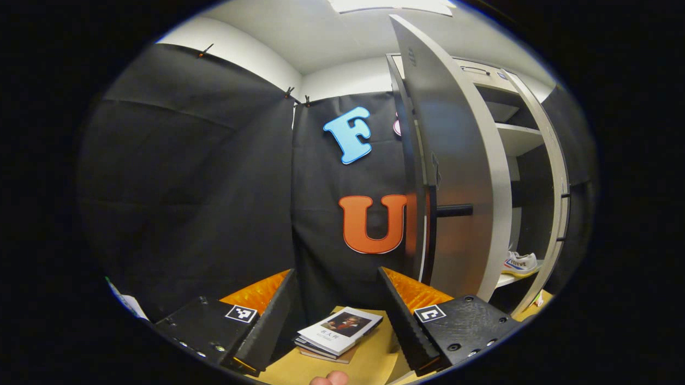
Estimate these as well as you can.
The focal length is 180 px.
> Give the depth of the surface at (207,201) relative to the camera.
46.0 centimetres
> How much depth separates the surface at (426,305) from the surface at (252,131)?
57.8 centimetres
> Is the surface at (387,196) out past 170 centimetres from the camera?
No
